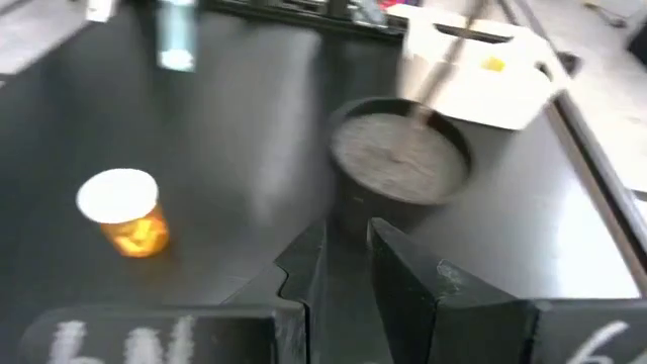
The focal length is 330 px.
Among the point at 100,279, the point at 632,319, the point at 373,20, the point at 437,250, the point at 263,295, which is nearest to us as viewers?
the point at 632,319

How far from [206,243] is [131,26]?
425 mm

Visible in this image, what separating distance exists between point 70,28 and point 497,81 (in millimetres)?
611

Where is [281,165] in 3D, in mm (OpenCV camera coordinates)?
(-43, -17, 363)

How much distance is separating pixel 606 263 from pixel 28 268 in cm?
52.3

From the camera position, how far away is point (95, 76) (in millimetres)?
425

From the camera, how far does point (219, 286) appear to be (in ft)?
0.877

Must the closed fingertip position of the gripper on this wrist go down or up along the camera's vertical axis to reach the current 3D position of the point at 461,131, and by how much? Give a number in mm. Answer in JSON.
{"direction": "up", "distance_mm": 61}

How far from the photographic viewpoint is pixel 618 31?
3075 millimetres

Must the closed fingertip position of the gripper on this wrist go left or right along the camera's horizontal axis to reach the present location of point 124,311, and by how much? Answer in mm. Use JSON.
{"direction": "left", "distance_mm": 32}

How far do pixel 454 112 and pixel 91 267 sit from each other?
44.0 cm

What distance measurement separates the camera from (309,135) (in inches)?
15.76

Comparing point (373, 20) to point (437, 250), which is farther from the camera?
point (373, 20)

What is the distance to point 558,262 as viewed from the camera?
32.4 centimetres

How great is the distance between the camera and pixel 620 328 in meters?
0.036

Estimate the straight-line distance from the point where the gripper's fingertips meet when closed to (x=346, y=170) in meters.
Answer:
0.131

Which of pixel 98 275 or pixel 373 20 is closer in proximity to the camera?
pixel 98 275

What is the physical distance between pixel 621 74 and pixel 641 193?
141.2 cm

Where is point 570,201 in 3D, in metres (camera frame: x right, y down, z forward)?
(0.292, 0.024, 0.382)

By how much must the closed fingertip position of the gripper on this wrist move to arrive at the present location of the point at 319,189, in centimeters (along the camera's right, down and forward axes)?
(-1.2, -0.9, 23.8)

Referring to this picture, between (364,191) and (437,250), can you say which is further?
(437,250)

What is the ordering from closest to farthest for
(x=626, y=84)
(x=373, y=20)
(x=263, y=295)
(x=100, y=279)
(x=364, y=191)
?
(x=263, y=295) < (x=364, y=191) < (x=100, y=279) < (x=373, y=20) < (x=626, y=84)

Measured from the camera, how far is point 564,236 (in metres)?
0.347

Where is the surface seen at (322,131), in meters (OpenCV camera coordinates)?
(0.002, -0.060, 0.407)

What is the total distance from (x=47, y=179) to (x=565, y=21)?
4.066 meters

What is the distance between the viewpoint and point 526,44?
48.7 centimetres

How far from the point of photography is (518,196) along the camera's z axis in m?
0.377
